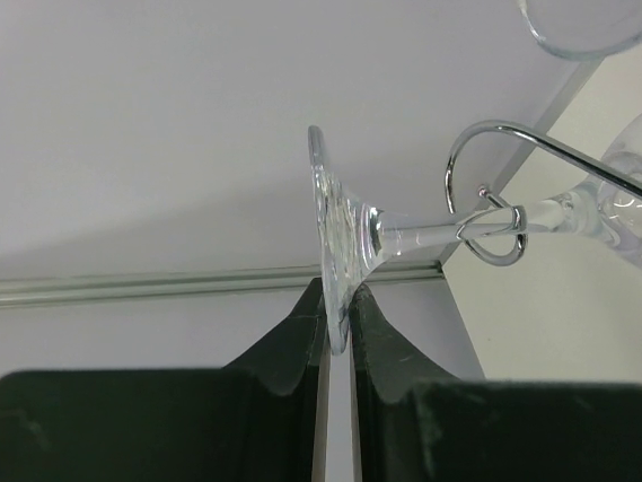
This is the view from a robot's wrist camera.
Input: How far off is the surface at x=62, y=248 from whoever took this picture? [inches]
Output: About 24.6 in
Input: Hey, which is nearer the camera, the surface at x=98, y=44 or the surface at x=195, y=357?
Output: The surface at x=98, y=44
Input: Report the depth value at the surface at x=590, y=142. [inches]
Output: About 19.0 in
